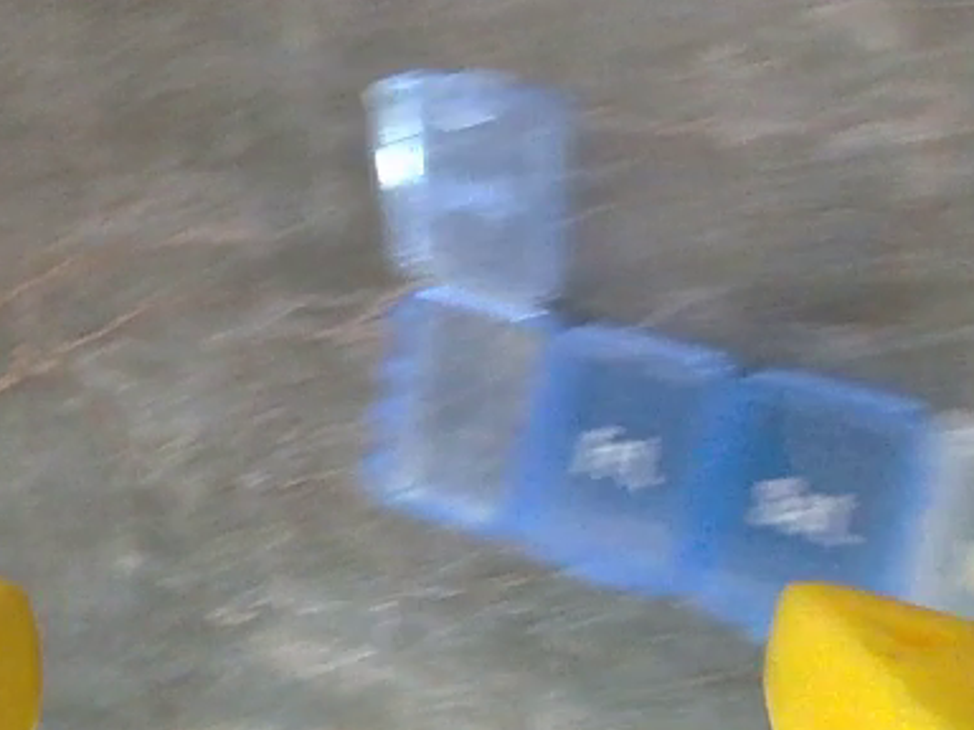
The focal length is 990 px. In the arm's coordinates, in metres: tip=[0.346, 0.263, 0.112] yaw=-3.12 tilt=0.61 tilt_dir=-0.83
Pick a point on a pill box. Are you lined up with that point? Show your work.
Pill box: pixel (693, 470)
Going straight down, the gripper lands at: (588, 475)
Offset right in the image ≈ 0.017 m
Offset up in the image ≈ 0.003 m
Image right, in the arm's axes = (cos(yaw), sin(yaw)) = (cos(-3.12), sin(-3.12)) = (-1.000, -0.022)
Image up, in the arm's axes = (-sin(yaw), cos(yaw)) = (0.022, -1.000)
Move = offset right × image right + offset up × image up = 0.017 × (-1.000, -0.022) + 0.003 × (0.022, -1.000) = (-0.017, -0.003) m
Target = tip + move = (0.346, 0.263) + (-0.017, -0.003) = (0.329, 0.260) m
Length of the move = √((-0.017)² + (-0.003)²) = 0.017 m
Lined up (within 0.02 m)? 0.017 < 0.02, so yes
